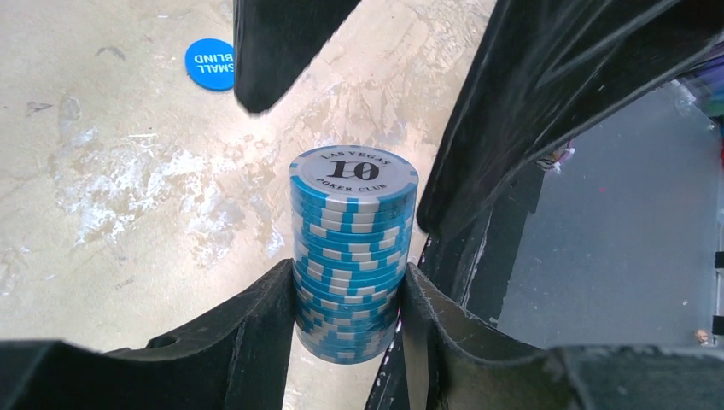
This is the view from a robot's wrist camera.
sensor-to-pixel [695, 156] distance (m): 0.649
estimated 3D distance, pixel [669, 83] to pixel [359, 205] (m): 0.823
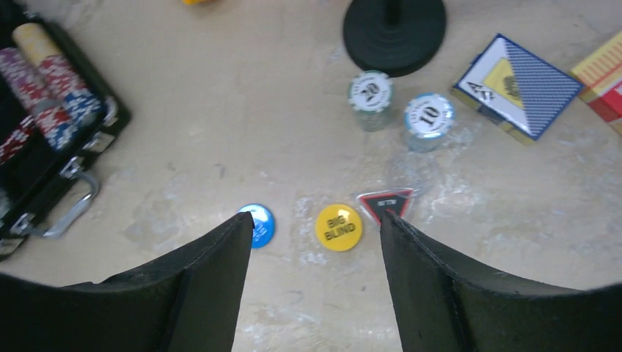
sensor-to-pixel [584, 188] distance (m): 0.292
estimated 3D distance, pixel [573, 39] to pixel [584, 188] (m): 0.144
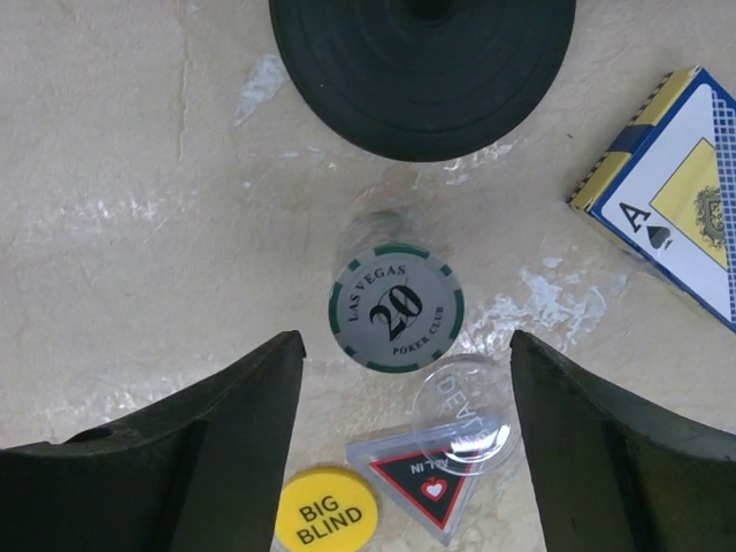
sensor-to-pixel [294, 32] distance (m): 0.173
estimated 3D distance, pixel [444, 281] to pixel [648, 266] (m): 0.123
